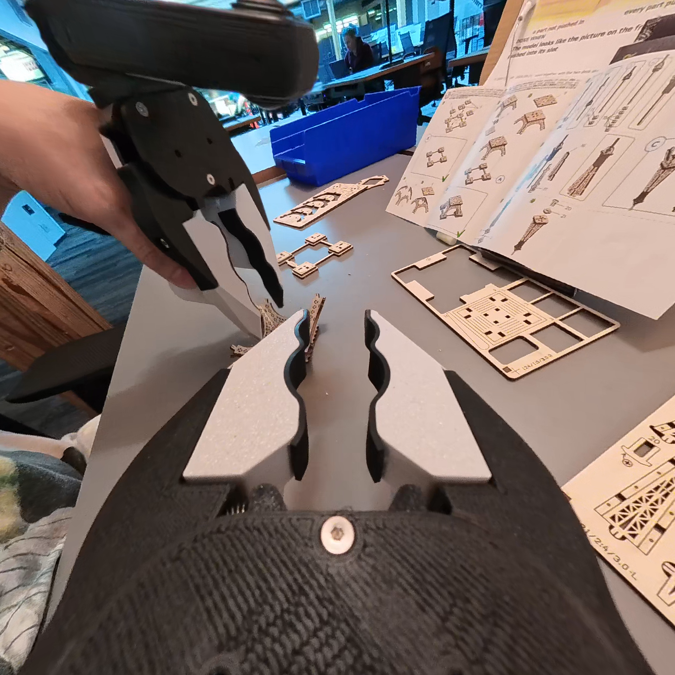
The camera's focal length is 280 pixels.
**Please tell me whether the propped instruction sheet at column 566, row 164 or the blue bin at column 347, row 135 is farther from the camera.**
The blue bin

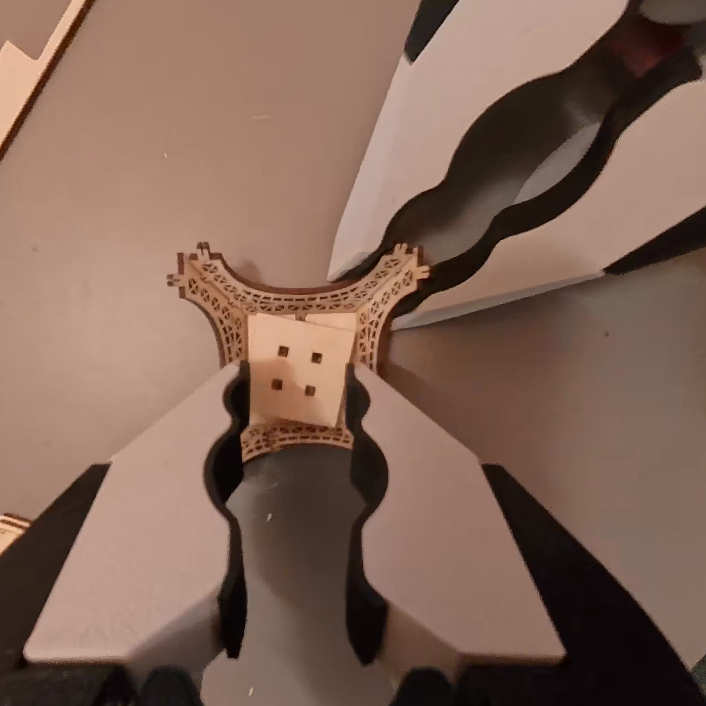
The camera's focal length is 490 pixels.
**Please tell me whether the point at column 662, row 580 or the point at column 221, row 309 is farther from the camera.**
The point at column 662, row 580

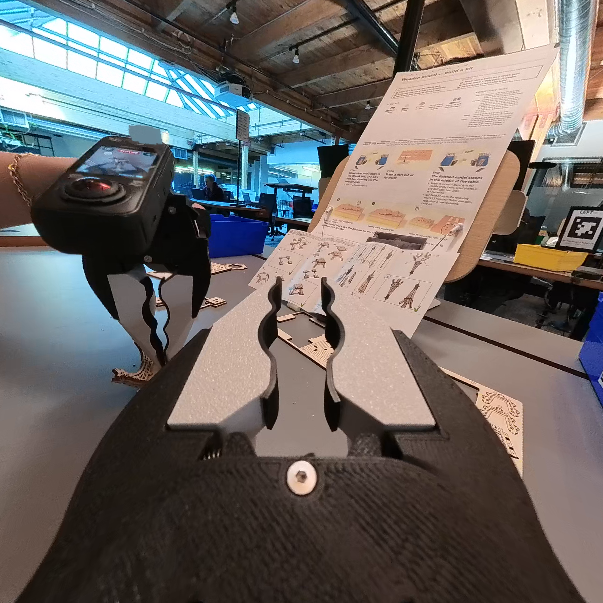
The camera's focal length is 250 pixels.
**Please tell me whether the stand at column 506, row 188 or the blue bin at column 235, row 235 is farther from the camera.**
The blue bin

